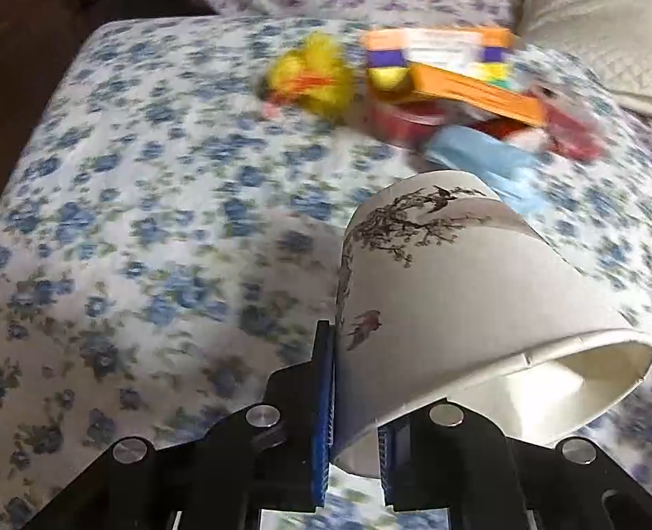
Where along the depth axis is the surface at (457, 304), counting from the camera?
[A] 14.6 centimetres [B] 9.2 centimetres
B
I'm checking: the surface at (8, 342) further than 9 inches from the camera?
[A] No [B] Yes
A
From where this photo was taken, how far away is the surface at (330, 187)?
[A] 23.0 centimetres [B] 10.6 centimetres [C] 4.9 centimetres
A
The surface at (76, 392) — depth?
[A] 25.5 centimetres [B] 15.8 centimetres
B
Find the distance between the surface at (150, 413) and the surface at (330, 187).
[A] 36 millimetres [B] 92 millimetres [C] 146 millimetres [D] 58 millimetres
C
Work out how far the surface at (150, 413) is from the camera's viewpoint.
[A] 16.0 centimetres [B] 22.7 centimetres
A
